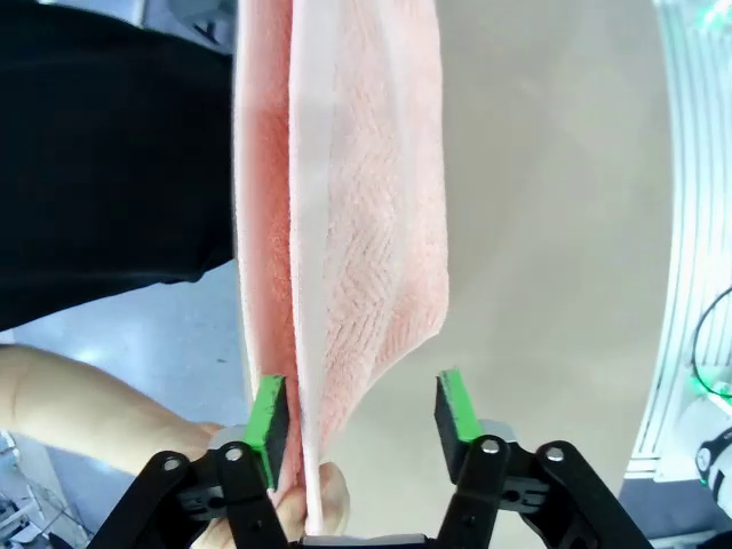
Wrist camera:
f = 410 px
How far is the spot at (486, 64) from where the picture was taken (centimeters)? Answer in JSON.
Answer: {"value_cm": 44.8}
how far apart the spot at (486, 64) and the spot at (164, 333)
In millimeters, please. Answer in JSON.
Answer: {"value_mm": 1802}
